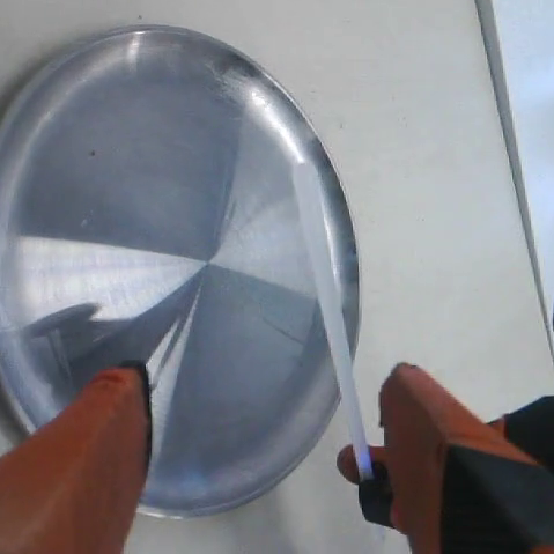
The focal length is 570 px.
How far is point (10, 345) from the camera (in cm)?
23.7
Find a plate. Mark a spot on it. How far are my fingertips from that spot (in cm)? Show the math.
Where the fingertips would meet: at (274, 402), depth: about 12.0 cm
Plate: at (138, 235), depth: about 29.3 cm
Ahead = object depth - fingertip depth = 29.3 - 12.0 = 17.3 cm
Right of the fingertips: about -6.8 cm
Down from the fingertips: about -4.0 cm
Total distance = sqrt(ahead^2 + right^2 + down^2) = sqrt(17.3^2 + (-6.8)^2 + (-4.0)^2) = 19.0 cm
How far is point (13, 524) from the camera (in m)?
0.062
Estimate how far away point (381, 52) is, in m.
0.504
